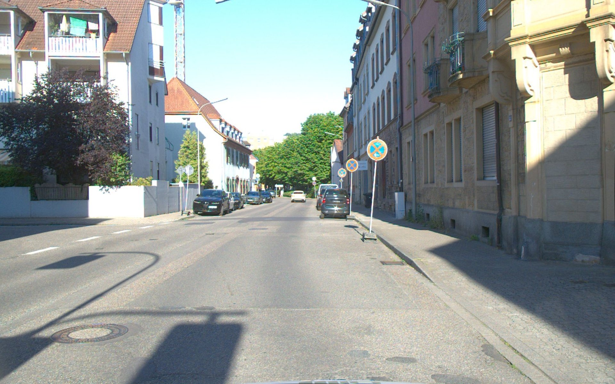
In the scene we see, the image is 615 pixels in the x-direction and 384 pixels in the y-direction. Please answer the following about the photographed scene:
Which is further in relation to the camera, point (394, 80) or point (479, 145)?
point (394, 80)

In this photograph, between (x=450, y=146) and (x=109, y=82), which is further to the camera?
(x=109, y=82)

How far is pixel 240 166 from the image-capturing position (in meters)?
67.8

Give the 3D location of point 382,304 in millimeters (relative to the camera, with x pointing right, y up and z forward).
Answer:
(1020, -1602, 7528)

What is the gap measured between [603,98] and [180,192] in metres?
31.3

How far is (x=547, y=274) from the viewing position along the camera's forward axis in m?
9.00

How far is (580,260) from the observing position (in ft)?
31.2

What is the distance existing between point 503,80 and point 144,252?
10.0 meters

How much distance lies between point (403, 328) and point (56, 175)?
1029 inches

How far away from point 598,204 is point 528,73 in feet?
8.60

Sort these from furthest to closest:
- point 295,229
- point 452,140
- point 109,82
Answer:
point 109,82, point 295,229, point 452,140

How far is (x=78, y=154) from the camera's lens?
2706cm

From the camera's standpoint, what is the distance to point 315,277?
32.0 ft

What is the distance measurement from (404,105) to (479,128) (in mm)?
11249

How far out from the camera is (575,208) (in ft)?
31.6

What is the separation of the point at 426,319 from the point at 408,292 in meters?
1.74

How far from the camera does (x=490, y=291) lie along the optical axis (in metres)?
8.17

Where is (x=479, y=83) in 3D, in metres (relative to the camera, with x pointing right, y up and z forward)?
(4.30, 2.59, 13.28)

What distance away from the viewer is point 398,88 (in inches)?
994

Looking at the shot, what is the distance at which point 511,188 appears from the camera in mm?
11370

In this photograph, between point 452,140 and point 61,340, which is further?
point 452,140

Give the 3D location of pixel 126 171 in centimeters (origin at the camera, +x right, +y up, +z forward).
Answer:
(-1021, 90, 2828)

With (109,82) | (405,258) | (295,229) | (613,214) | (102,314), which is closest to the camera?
(102,314)
